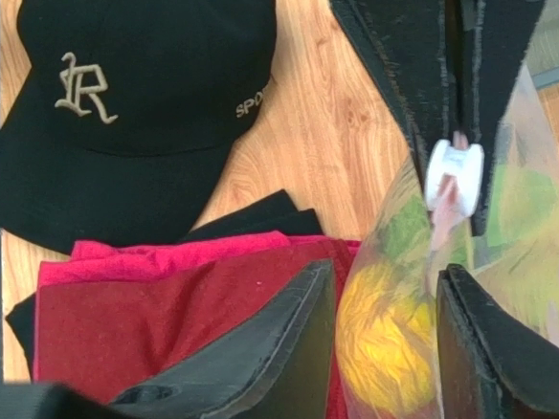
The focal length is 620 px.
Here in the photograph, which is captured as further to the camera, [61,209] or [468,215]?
[61,209]

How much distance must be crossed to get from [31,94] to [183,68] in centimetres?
13.8

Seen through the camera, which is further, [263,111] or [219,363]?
[263,111]

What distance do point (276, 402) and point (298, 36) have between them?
1.577 ft

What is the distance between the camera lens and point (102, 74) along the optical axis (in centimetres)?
42.6

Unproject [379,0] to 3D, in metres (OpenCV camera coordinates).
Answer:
(0.019, -0.039, 0.114)

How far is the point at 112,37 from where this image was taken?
0.421 m

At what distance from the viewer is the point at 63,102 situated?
0.444m

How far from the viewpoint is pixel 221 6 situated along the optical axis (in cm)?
44.5

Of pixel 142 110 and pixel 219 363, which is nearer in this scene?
pixel 219 363

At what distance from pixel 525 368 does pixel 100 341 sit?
1.166 ft

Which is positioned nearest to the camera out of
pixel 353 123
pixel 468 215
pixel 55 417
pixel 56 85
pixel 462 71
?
pixel 55 417

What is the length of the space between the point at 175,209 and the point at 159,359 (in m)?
0.112

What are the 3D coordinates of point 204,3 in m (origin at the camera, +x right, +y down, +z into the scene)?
(-0.049, -0.142, 0.437)

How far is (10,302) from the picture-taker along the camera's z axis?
469mm

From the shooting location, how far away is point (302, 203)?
0.478 m

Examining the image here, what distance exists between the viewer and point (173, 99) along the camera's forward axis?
17.33 inches

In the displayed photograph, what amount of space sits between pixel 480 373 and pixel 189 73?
1.239ft

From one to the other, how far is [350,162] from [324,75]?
80mm

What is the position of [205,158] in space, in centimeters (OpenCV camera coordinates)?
(-5.3, -3.9, 47.9)

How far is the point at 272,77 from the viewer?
0.513 meters

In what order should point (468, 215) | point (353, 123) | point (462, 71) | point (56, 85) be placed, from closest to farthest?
1. point (462, 71)
2. point (468, 215)
3. point (56, 85)
4. point (353, 123)

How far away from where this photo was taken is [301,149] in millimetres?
491
